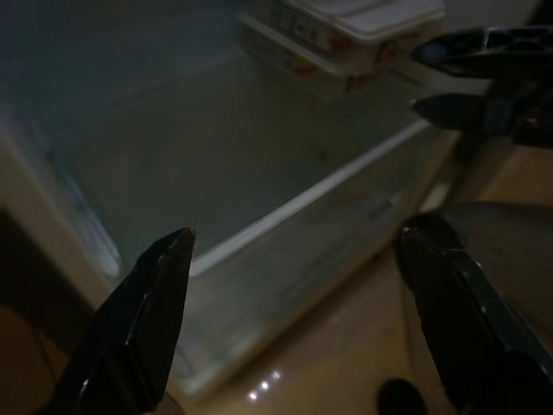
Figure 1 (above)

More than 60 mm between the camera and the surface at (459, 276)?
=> yes
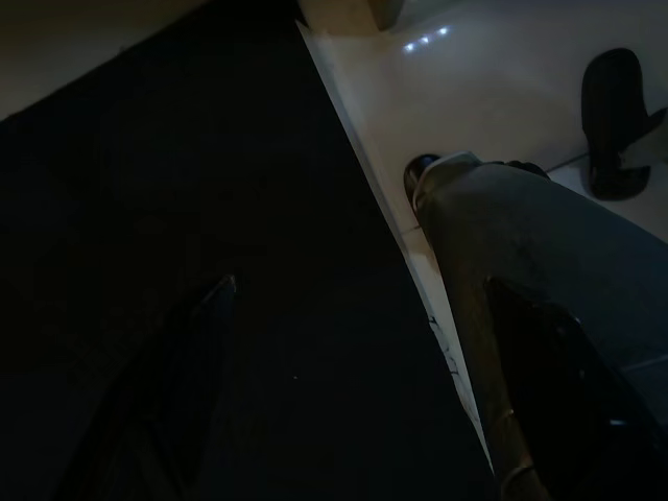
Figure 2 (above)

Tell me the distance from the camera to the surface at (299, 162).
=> Depth: 589 mm.
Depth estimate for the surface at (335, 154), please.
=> Somewhere near 584 mm.
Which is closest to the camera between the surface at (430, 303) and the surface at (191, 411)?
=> The surface at (191, 411) is the nearer one.
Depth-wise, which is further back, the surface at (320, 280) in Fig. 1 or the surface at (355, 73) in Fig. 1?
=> The surface at (320, 280) in Fig. 1 is farther.
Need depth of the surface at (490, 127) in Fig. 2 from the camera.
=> 578 mm from the camera.
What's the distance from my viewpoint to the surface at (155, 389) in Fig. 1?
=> The depth is 74 mm.
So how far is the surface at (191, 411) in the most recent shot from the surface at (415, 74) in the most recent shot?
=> Looks like 568 mm.
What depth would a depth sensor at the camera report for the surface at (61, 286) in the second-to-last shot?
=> 172 mm.
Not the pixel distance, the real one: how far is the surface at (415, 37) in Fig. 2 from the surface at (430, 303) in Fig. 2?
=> Roughly 369 mm.
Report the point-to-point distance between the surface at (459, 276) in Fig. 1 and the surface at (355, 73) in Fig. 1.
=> Around 361 mm, point to point.
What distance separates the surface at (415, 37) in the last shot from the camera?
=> Roughly 558 mm.
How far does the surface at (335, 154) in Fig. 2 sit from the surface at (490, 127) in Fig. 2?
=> Close to 214 mm.
